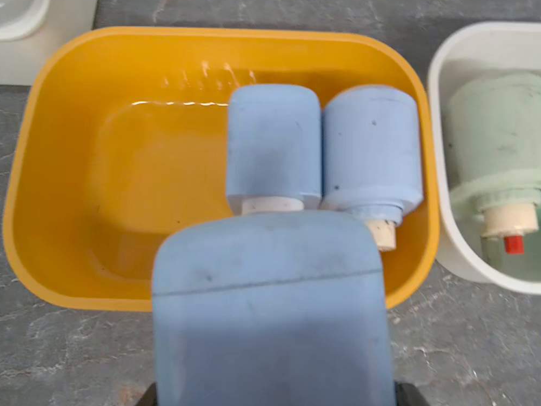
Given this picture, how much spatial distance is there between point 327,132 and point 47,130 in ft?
0.583

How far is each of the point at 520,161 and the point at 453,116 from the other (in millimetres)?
46

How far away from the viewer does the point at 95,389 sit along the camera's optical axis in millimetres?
242

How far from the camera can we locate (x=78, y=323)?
0.827ft

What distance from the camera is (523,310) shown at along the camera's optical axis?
0.831 feet

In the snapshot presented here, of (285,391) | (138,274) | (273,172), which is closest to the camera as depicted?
(285,391)

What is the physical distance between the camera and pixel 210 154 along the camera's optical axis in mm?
280

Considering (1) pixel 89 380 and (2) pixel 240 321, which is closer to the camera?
(2) pixel 240 321

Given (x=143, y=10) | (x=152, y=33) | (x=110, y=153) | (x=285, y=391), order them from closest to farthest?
(x=285, y=391) → (x=152, y=33) → (x=110, y=153) → (x=143, y=10)

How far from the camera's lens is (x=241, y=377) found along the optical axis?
0.241ft

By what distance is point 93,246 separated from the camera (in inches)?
10.32

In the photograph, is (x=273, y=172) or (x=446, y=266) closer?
(x=273, y=172)

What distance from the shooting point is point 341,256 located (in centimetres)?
7.8

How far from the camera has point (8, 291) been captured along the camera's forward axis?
0.258 m

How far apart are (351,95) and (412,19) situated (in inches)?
6.74

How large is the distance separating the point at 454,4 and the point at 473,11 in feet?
0.057

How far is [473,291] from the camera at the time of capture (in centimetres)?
25.7

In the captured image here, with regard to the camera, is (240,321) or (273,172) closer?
(240,321)

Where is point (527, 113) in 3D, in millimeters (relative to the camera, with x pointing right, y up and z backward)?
(137, 45, -191)

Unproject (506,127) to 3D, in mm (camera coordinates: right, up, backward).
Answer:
(127, 38, -192)

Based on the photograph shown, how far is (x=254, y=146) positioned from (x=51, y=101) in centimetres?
13.9

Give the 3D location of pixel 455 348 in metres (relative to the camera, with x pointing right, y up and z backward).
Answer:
(0.128, -0.093, -0.247)

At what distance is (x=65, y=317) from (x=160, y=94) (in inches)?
6.50
